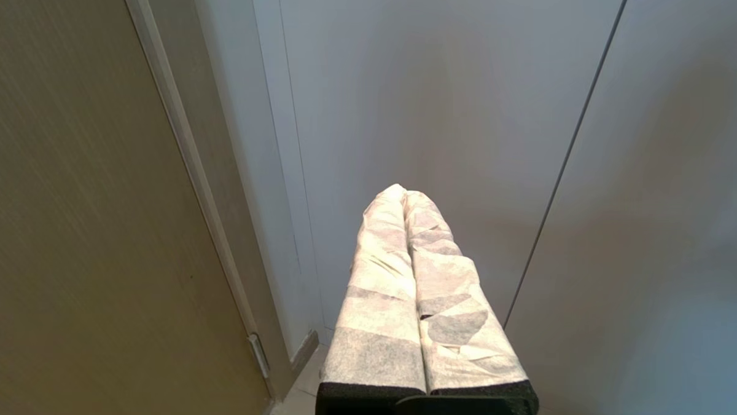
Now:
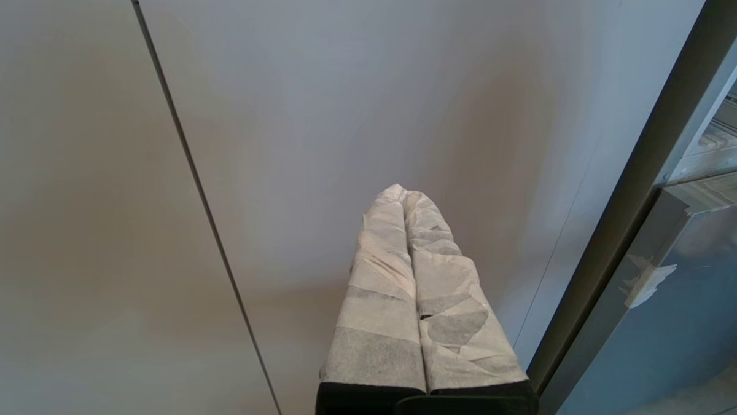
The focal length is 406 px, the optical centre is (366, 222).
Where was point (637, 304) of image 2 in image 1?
out of view
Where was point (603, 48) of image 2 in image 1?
out of view
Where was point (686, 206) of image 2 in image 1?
out of view
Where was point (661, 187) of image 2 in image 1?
out of view
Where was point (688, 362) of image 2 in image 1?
out of view
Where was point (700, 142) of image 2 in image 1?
out of view
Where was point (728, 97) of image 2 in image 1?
out of view
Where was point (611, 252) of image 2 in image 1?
out of view
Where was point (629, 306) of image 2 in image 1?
out of view
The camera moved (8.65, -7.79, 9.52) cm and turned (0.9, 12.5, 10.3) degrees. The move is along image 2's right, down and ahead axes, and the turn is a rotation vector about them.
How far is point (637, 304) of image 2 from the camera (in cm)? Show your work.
In image 1: out of view, so can't triangulate
Depth ≈ 62.7 cm
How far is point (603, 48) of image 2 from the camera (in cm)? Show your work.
In image 1: out of view, so can't triangulate
Depth ≈ 40.4 cm
